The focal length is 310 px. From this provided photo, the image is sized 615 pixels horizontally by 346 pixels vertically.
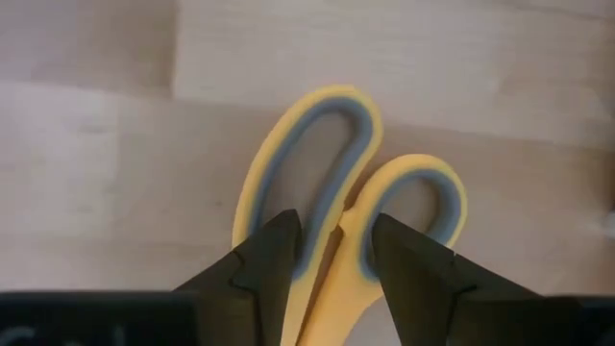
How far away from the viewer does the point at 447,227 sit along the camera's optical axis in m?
0.106

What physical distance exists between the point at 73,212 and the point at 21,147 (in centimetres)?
2.6

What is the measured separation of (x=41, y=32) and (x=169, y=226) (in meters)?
0.072

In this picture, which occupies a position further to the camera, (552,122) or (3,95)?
(552,122)

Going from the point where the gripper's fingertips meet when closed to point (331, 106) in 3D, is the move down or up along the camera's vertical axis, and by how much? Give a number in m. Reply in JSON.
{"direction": "up", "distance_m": 0.040}

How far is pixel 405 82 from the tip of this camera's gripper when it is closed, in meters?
0.056

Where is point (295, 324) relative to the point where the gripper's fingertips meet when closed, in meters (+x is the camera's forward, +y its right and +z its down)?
(0.001, -0.016, 0.035)

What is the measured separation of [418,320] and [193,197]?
0.078 meters

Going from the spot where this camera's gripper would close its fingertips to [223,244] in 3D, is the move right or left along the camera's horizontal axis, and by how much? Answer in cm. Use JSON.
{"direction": "left", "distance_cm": 4.1}

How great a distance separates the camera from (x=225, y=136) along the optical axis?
0.105m

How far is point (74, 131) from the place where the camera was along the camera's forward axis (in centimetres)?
10.0

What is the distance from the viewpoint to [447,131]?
113mm

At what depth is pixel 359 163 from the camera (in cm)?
10.2

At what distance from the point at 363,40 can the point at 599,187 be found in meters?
0.110

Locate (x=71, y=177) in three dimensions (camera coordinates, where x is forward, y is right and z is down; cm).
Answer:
(10.2, -7.8, 0.1)

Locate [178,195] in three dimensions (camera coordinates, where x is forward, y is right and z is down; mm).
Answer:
(106, -45, 7)

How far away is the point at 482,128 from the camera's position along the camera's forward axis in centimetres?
11.5

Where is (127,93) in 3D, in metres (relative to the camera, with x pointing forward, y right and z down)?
(0.100, -0.059, -0.026)

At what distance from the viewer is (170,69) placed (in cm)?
10.1

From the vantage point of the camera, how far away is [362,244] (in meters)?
0.103

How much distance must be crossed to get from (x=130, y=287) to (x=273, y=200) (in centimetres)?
5.9

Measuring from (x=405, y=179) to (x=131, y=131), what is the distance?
0.297 ft

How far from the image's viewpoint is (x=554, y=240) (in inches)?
4.87
